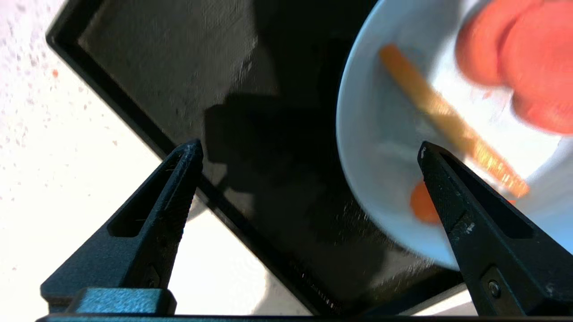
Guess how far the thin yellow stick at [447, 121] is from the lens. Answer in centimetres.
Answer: Its depth is about 14 cm.
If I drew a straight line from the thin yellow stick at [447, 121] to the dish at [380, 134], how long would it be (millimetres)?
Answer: It's about 31 mm.
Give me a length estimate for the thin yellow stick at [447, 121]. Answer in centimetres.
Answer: About 10 cm.
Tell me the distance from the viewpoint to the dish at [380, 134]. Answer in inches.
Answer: Depth: 6 in.
